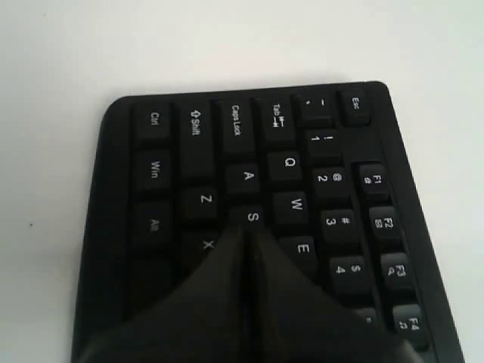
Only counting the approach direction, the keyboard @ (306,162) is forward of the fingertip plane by 2 inches.
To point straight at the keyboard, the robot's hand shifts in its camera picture up.
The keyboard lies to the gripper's right.
